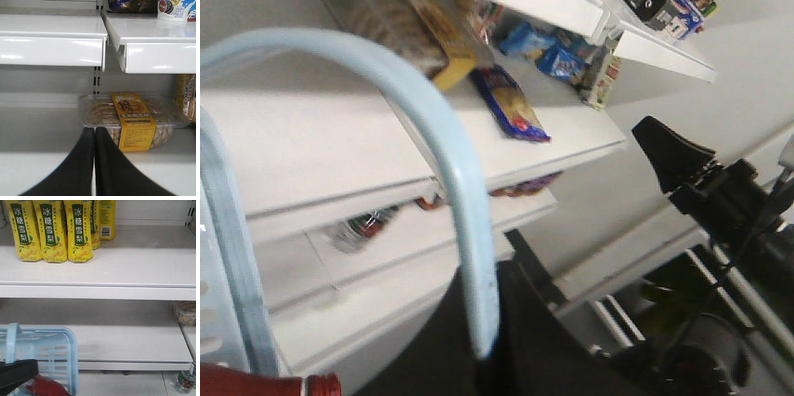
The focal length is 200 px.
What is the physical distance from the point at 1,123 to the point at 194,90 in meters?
0.54

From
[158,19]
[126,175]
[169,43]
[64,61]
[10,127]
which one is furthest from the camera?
[10,127]

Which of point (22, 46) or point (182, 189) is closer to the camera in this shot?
point (22, 46)

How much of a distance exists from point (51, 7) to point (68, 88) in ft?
0.75

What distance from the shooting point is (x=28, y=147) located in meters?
0.48

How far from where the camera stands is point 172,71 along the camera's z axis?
19.4 cm

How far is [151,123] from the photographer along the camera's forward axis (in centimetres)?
42.5

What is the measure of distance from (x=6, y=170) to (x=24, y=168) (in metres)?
0.04

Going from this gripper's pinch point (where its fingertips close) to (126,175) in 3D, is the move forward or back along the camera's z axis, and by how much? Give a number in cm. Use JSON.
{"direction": "back", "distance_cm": 5.1}

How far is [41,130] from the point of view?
1.777 ft

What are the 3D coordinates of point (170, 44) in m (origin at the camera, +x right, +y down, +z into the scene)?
(0.068, -0.050, 0.189)

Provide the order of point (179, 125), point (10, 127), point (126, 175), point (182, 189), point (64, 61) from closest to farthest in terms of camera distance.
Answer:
point (126, 175) < point (64, 61) < point (182, 189) < point (179, 125) < point (10, 127)

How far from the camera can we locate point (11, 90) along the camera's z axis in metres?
0.62

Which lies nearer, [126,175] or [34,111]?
[126,175]

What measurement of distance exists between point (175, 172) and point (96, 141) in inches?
15.52

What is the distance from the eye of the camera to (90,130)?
111 millimetres

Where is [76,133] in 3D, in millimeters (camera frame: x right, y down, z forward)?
(-57, 94, 539)

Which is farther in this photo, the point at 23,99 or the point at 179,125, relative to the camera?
the point at 23,99

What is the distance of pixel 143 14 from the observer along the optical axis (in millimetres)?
404

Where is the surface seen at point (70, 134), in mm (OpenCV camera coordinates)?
(-72, 95, 534)

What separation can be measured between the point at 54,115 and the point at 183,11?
0.44 metres

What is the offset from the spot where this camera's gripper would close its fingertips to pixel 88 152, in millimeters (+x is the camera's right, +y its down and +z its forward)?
(-2, -2, -33)

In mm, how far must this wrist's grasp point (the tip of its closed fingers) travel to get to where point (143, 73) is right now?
99

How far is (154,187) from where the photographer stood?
0.06m

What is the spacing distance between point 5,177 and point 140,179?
0.41 meters

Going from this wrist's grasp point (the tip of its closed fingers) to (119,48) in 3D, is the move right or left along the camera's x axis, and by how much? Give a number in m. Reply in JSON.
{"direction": "right", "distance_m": 0.026}

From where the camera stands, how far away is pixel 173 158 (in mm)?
466
